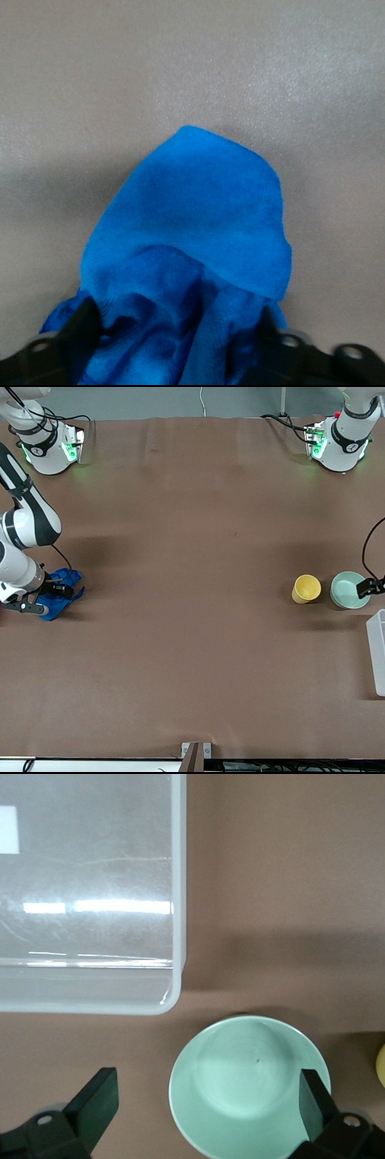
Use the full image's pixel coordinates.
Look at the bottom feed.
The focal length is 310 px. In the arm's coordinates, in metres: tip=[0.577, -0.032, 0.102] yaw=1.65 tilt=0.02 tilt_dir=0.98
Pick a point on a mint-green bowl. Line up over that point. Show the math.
Mint-green bowl: pixel (245, 1084)
Going straight down, the gripper lands at: (214, 1031)
Gap right in the image: about 0.026 m
Gap up in the image: about -0.048 m
Image right, in the arm's axes = (cos(yaw), sin(yaw)) = (cos(1.65), sin(1.65)) = (-0.079, 0.997)
Image up, in the arm's axes = (-sin(yaw), cos(yaw)) = (-0.997, -0.079)
Move = gap right * image right + gap up * image up = 0.026 * (-0.079, 0.997) + (-0.048) * (-0.997, -0.079) = (0.046, 0.030) m
Target = tip + move = (0.577, -0.032) + (0.046, 0.030) = (0.623, -0.002) m
Length of the move = sqrt(0.046^2 + 0.030^2) = 0.055 m
Lined up to begin with (within 0.02 m)? 0.055 >= 0.02, so no
